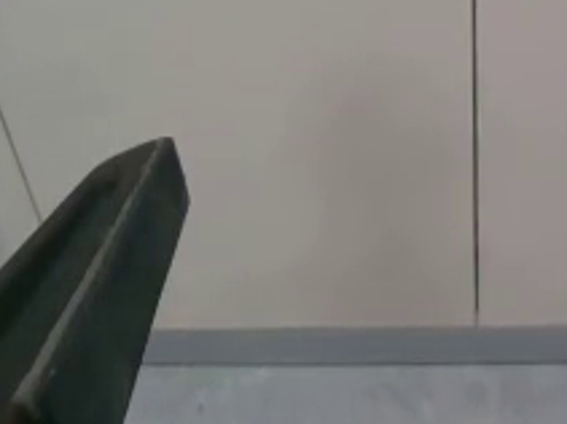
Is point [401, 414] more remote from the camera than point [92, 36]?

Yes

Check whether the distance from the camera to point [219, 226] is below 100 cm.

Yes

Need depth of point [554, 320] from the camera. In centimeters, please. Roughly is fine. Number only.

81

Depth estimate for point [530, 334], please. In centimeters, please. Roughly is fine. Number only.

88

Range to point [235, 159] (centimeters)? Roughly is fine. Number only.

74

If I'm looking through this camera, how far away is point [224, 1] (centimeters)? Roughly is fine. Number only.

66

